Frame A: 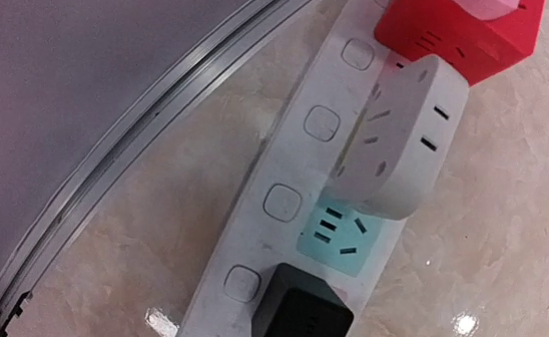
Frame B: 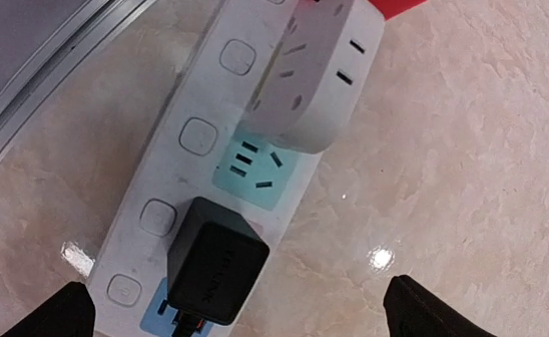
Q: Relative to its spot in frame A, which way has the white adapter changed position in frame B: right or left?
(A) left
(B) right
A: A
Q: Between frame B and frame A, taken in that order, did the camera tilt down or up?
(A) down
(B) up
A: B
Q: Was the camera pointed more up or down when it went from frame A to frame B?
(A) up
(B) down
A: B
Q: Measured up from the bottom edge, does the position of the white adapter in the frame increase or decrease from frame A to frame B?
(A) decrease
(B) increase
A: B
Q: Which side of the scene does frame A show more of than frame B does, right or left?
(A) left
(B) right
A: A
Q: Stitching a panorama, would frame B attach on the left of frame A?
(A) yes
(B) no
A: B
